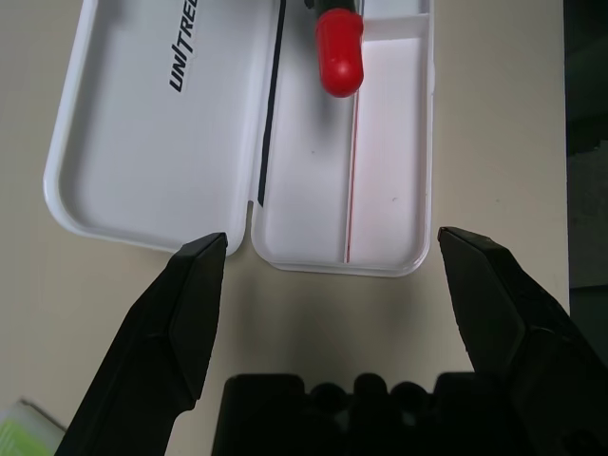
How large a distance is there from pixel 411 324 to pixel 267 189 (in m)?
0.096

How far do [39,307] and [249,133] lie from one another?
0.153m

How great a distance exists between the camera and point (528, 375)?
7.5 centimetres

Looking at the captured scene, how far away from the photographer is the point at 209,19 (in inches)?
7.06

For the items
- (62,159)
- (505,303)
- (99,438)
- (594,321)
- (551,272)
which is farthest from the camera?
(594,321)

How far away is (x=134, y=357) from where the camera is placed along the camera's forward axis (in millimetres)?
72

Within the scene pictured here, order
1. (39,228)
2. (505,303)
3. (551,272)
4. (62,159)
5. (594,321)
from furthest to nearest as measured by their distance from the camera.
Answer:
(594,321)
(39,228)
(551,272)
(62,159)
(505,303)

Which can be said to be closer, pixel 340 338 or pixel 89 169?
pixel 89 169

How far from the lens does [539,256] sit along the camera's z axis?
0.167m

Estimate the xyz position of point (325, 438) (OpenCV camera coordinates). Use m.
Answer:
(0.003, 0.031, 0.055)

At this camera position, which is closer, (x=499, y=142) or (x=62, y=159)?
(x=62, y=159)

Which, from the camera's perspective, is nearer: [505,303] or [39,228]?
[505,303]

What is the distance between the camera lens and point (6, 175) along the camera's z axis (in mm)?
232

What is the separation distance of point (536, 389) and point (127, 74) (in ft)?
0.532

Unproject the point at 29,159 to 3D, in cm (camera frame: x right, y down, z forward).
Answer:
(-17.2, -4.5, 23.2)

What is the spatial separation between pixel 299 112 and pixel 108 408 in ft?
0.557

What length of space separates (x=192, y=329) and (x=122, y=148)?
8.4cm

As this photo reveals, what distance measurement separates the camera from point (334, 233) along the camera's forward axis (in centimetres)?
18.3

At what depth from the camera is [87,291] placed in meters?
0.205

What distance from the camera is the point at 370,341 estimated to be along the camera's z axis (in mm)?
172

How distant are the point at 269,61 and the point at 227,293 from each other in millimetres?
128

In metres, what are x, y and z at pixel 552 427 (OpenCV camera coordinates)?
(0.045, 0.036, 0.068)

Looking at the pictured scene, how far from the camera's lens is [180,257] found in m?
0.099
